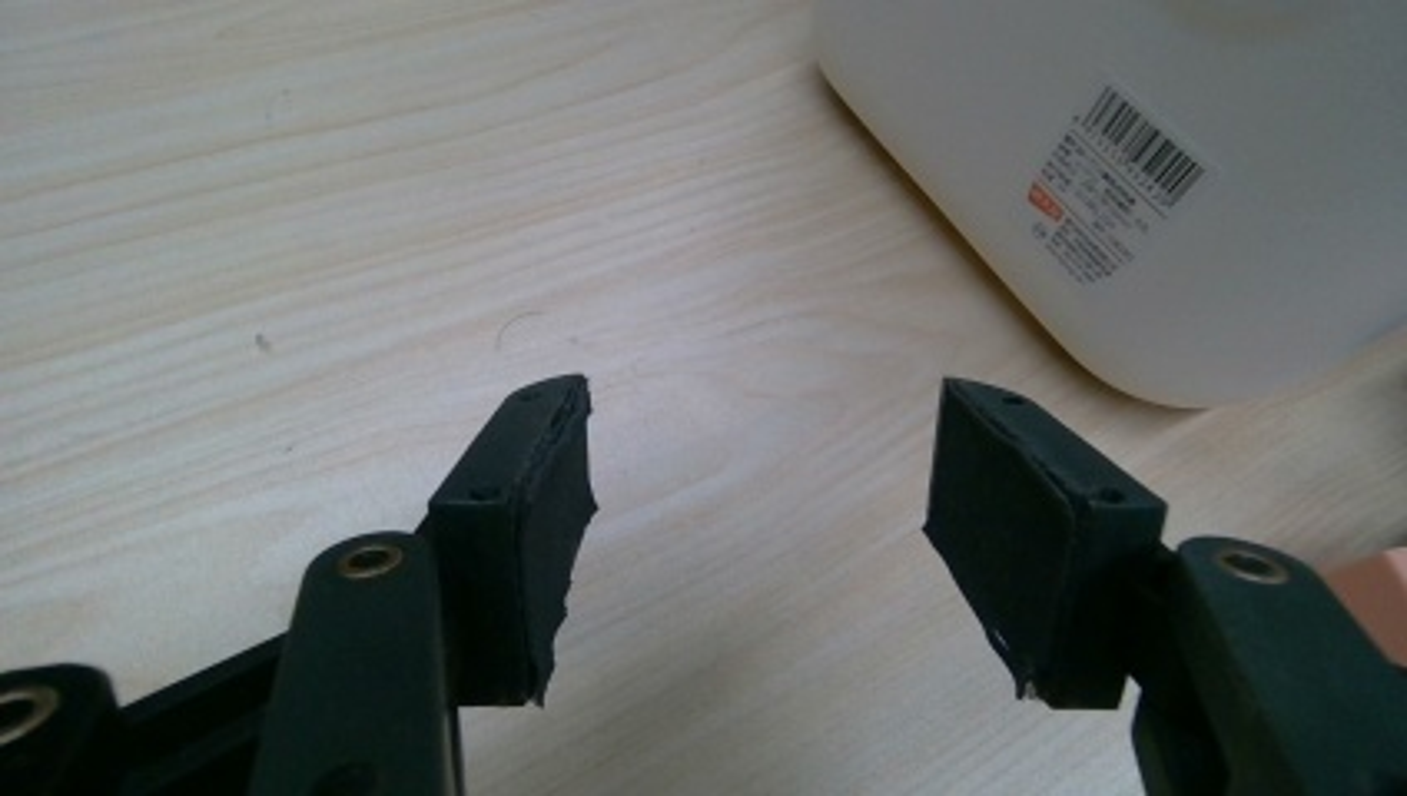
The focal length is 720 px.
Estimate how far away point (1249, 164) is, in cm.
11.9
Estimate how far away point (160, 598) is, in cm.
13.4
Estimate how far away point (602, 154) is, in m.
0.20
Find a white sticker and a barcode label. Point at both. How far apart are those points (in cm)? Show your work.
White sticker: at (1116, 180), depth: about 13.9 cm
Barcode label: at (1116, 124), depth: about 13.5 cm
Offset across the image: about 1.0 cm
Depth offset = 13.9 - 13.5 = 0.4 cm
Distance = sqrt(offset across the image^2 + depth offset^2) = sqrt(1.0^2 + 0.4^2) = 1.1 cm
